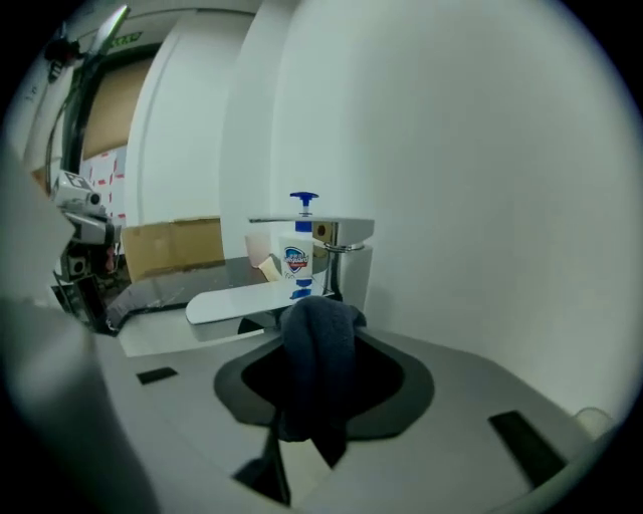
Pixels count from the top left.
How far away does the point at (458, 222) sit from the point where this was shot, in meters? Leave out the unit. 0.107
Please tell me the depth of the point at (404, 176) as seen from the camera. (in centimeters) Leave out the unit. 14.6
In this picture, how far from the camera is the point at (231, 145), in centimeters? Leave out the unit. 46.6
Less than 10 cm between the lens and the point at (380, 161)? No.
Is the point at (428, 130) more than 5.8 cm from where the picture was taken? Yes.
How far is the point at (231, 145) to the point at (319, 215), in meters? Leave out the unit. 0.522
